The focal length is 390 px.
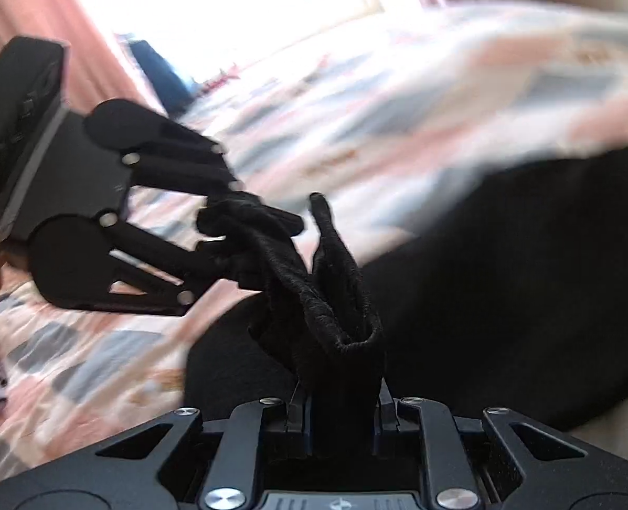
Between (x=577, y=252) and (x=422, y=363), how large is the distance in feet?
0.46

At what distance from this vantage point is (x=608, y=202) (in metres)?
0.24

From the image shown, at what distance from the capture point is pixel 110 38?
5.035ft

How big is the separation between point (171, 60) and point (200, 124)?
4.192ft

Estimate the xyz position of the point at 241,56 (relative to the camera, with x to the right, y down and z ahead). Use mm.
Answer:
(-497, -1332, 2368)

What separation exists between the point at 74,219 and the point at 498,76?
23.17 inches

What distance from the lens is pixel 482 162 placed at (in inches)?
15.50

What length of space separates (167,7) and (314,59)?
1.54 m

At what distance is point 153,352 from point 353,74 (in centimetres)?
79.7

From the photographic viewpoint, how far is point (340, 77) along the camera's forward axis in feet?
3.06

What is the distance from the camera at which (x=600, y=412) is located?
0.17 meters

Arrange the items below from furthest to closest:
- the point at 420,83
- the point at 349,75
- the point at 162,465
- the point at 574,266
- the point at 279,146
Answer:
the point at 349,75 > the point at 279,146 > the point at 420,83 > the point at 574,266 > the point at 162,465

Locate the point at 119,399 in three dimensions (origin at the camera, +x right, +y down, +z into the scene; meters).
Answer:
(-0.219, 0.152, 0.378)

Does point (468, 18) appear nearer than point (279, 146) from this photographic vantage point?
No

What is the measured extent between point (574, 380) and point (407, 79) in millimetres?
621

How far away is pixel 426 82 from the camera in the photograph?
0.60 metres

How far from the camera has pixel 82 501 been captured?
4.8cm

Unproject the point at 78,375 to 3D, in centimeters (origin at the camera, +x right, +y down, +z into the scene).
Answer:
(-33.2, 15.6, 45.9)

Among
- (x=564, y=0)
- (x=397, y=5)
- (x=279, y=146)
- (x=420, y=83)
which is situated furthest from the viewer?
(x=397, y=5)

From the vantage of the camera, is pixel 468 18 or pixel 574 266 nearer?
pixel 574 266

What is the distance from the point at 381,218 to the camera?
0.39 metres

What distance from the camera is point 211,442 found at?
8.3cm

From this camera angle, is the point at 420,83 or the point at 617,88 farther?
the point at 420,83
